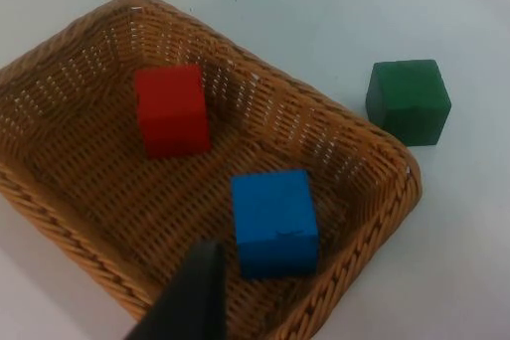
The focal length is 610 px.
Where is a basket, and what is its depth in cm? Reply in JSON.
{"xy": [38, 161], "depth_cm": 46.9}
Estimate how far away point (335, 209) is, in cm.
44.4
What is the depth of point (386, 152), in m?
0.41
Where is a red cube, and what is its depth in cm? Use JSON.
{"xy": [172, 109], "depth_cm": 43.7}
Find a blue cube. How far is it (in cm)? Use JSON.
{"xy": [274, 221], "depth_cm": 37.6}
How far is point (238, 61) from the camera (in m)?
0.47
